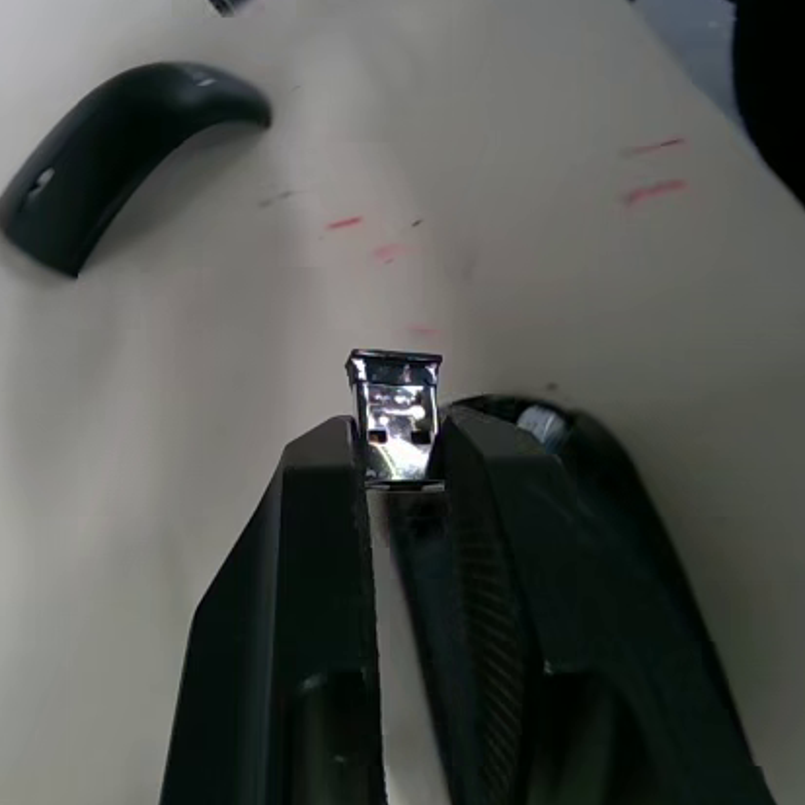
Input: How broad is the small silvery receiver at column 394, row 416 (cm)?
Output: I'd put it at 1.1 cm.
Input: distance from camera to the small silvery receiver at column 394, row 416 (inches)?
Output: It's roughly 4.0 in from the lens.
